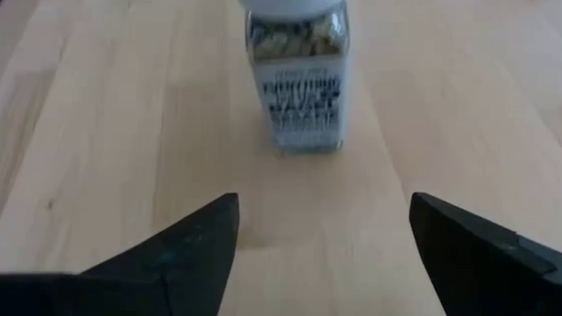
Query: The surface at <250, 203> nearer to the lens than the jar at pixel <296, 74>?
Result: No
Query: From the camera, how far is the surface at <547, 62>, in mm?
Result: About 207 millimeters
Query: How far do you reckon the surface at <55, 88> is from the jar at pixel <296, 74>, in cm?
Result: About 22.6 centimeters
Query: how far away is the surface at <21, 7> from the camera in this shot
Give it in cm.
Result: About 33.6 centimeters
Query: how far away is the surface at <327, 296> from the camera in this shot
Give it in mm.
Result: About 156 millimeters
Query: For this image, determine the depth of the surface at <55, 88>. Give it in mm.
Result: About 263 millimeters
